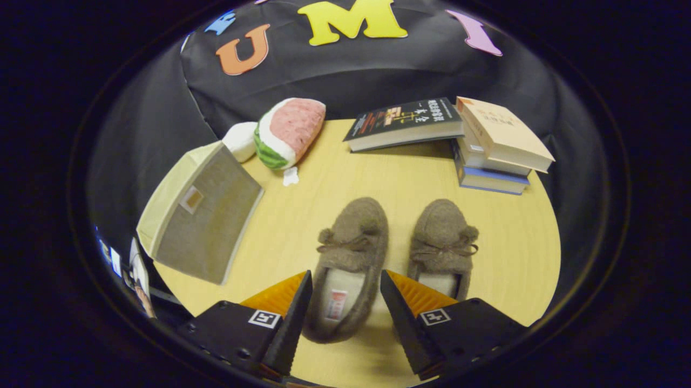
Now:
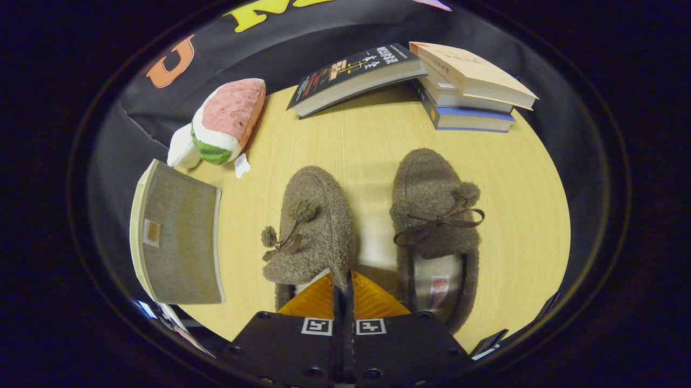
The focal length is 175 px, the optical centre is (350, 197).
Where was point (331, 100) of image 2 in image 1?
[382, 143]
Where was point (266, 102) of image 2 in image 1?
[323, 127]
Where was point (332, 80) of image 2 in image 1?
[386, 125]
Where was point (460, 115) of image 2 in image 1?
[482, 176]
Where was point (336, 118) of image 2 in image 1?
[381, 160]
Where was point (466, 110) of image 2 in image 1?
[488, 172]
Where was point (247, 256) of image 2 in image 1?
[271, 252]
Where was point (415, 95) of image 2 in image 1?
[451, 153]
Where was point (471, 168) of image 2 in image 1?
[480, 221]
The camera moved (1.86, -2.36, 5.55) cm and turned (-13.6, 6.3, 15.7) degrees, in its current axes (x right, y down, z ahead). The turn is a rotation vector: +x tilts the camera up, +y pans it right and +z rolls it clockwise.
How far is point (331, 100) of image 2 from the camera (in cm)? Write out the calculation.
Same point in image 1: (382, 143)
Lens distortion: too large to triangulate
Depth ≈ 27.1 cm
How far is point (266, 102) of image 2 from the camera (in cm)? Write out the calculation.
Same point in image 1: (323, 127)
Lens distortion: too large to triangulate
Depth ≈ 39.9 cm
